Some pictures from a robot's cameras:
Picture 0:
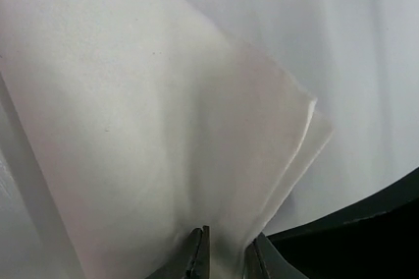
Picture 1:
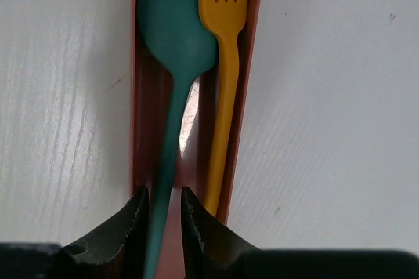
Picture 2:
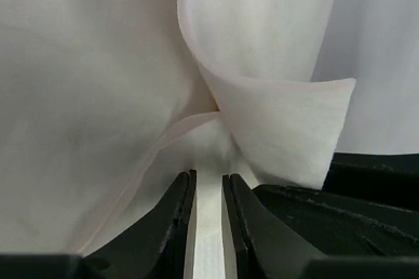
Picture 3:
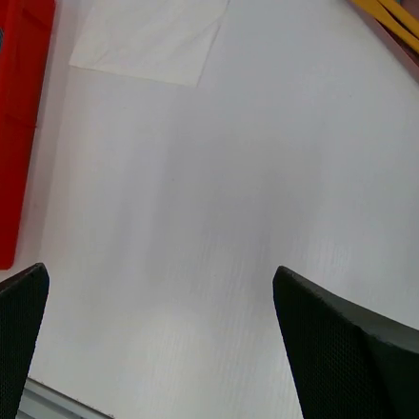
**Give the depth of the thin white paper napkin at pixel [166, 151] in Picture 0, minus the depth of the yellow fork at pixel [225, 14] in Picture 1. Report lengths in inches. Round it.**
1 in

